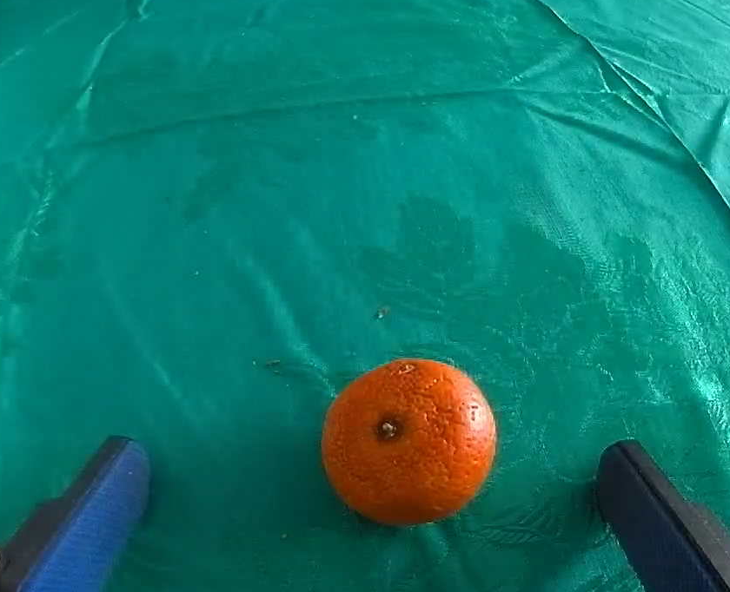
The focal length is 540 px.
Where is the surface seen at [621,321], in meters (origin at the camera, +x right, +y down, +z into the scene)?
(0.070, 0.007, 0.134)

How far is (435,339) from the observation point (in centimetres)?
13.2

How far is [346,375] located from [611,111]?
0.509 ft

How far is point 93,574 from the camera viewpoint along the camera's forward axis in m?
0.081

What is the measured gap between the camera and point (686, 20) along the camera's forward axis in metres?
0.263

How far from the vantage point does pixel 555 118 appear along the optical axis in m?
0.188

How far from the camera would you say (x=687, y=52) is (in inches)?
9.17

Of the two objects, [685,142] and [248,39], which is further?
[248,39]

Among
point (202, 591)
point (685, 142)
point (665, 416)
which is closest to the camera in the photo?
point (202, 591)

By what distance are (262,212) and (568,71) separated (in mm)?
151

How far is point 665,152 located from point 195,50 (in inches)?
8.19

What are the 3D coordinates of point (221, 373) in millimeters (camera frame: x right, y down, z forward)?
(-35, 19, 127)

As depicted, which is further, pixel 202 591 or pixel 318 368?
pixel 318 368

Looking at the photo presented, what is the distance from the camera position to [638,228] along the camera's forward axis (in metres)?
0.155

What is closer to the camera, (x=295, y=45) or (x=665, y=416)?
(x=665, y=416)

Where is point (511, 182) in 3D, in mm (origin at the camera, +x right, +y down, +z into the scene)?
(47, -37, 166)

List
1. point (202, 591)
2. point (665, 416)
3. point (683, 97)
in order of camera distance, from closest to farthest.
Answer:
1. point (202, 591)
2. point (665, 416)
3. point (683, 97)

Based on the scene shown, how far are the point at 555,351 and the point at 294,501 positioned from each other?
73 mm

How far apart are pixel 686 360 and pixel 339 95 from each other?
153 mm

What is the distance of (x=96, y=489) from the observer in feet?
0.291

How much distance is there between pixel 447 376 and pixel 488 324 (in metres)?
0.039

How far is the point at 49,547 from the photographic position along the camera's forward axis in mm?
69

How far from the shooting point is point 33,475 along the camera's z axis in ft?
0.359
